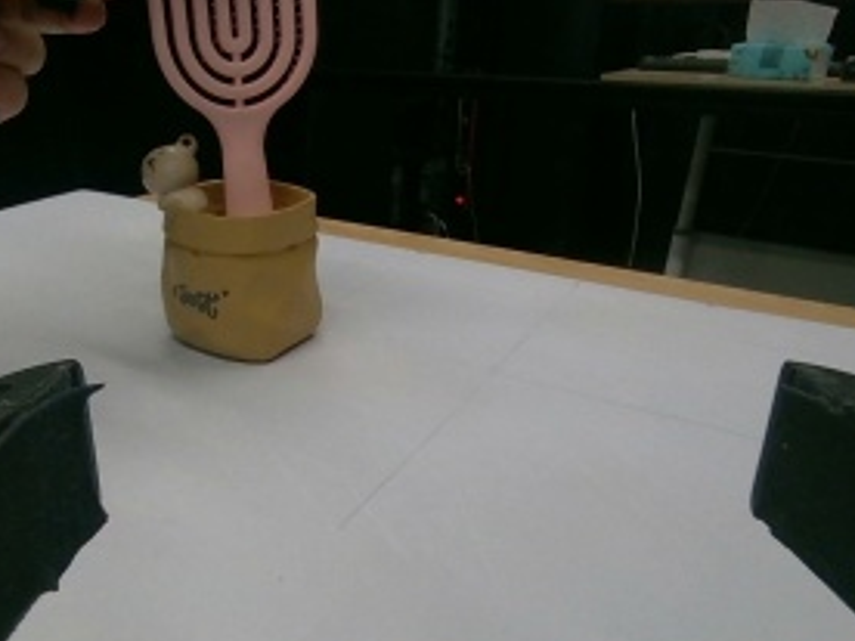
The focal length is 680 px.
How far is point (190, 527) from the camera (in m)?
0.23
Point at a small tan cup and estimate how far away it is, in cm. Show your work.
Pixel: (240, 280)
Endpoints: (162, 272), (314, 272)
Apparent size = 314 - 162 = 152 px
True size: about 7.7 cm
Depth = focal length * true size / apparent size = 680 * 7.7 / 152 = 34.4 cm
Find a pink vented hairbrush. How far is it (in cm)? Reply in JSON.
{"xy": [233, 38], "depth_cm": 30.1}
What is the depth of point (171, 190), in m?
0.32
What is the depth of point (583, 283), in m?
0.44
